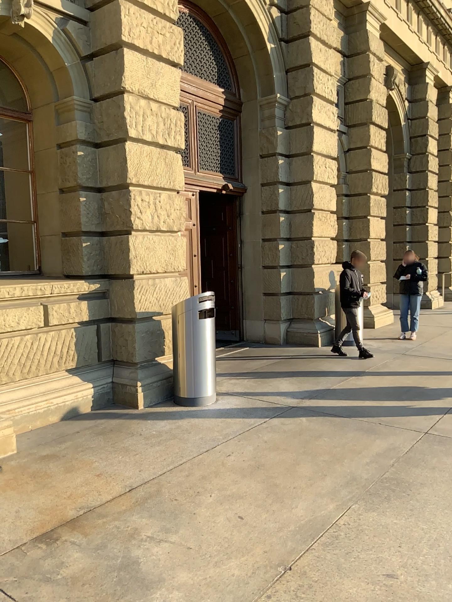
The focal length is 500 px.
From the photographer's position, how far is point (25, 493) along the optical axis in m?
3.54

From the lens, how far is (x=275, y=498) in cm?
338

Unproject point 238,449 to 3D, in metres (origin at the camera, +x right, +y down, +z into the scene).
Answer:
(0.11, 1.32, 4.27)

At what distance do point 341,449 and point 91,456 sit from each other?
2.09 metres

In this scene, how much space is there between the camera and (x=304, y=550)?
2.79 m

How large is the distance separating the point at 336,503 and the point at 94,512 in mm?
1585

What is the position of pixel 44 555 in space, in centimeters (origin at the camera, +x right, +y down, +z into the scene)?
(-101, 147, 281)

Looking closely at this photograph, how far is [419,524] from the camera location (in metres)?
3.03

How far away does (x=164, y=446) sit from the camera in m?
4.37

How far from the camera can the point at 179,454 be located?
4.20 m

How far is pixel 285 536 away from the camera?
9.59 feet

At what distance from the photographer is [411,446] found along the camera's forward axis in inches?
164

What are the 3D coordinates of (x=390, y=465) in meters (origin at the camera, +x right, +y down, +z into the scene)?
(1.27, 1.32, 3.84)

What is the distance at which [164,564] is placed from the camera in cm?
269
